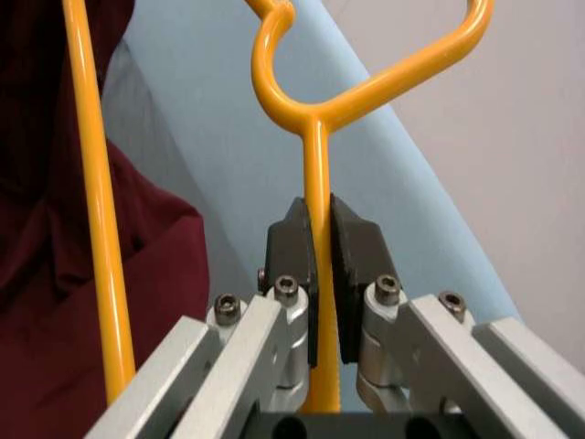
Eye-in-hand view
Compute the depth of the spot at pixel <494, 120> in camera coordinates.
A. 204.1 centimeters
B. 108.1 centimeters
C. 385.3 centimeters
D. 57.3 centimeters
D
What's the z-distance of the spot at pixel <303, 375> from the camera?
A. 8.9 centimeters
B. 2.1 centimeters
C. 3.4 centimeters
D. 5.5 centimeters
A
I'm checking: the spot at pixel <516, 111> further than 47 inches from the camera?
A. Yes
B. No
B
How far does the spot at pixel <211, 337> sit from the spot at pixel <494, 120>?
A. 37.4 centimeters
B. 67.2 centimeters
B
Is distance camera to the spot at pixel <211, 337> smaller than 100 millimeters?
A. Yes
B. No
A
